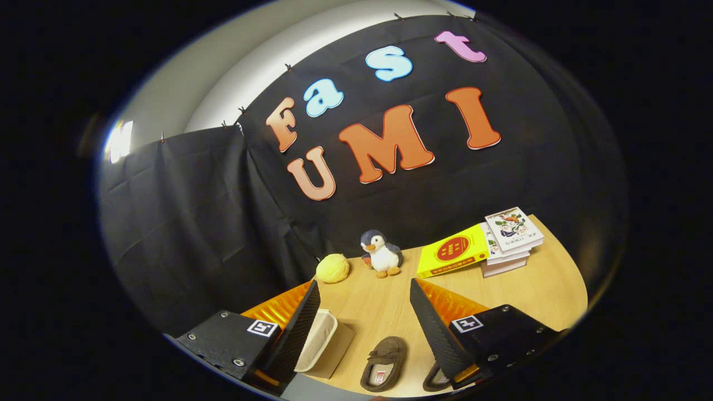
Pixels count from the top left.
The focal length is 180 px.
For this image, determine the depth of the surface at (450, 258). (Unit: inches)
=> 21.4 inches.
How much is the distance from the surface at (295, 97) to the surface at (410, 309) (inches)?
=> 48.7 inches.
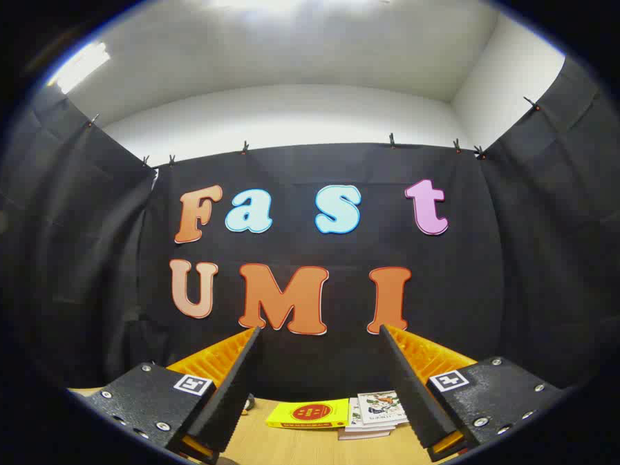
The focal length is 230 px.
For this image, determine the depth of the surface at (232, 299). (Unit: inches)
=> 33.9 inches.
How much is the distance from the surface at (181, 99) to the surface at (371, 284) (inches)?
=> 139.5 inches.
